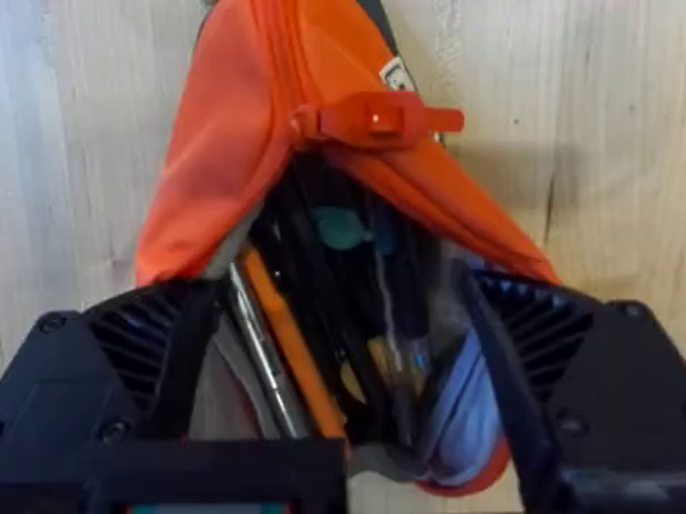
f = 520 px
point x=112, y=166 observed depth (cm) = 25
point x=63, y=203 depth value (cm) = 25
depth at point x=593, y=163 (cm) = 24
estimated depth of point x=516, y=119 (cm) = 24
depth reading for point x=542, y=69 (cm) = 23
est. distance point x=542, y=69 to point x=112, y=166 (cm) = 20
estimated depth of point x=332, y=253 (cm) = 23
